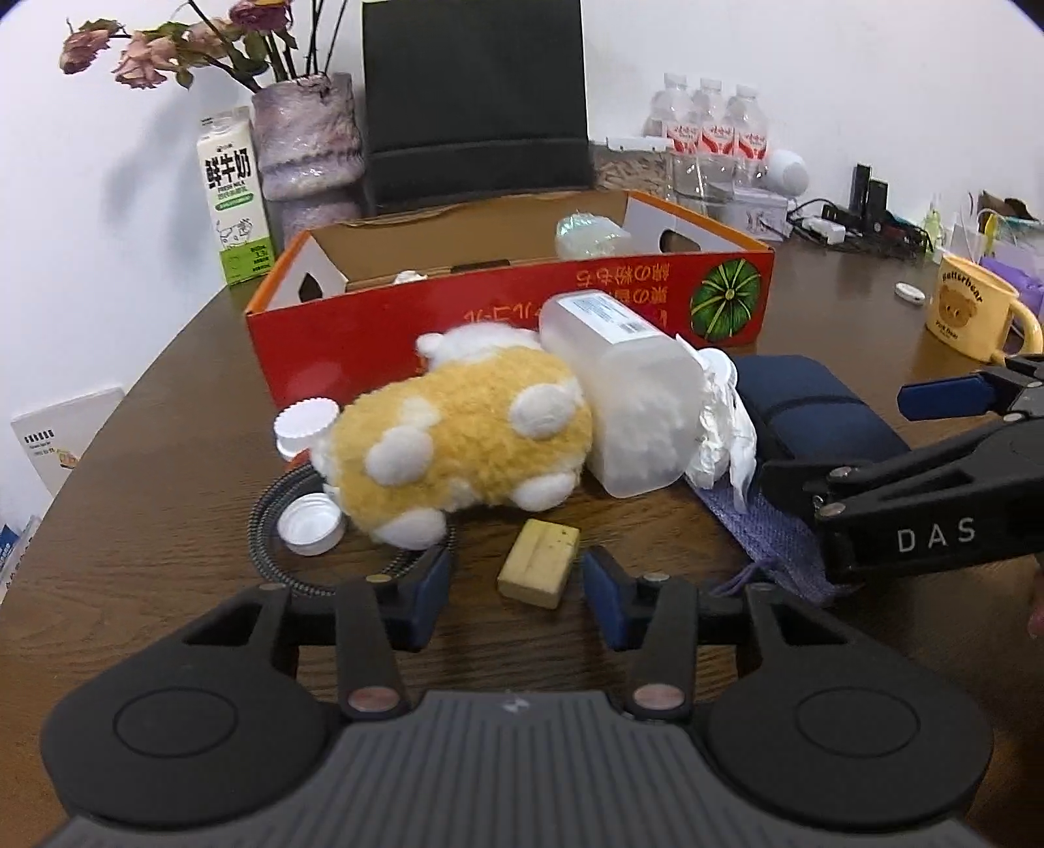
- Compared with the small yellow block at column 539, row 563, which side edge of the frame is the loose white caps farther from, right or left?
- right
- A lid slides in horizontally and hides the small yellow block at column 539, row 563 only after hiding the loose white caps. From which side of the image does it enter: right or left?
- left
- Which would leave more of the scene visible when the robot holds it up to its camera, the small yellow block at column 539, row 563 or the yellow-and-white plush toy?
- the small yellow block
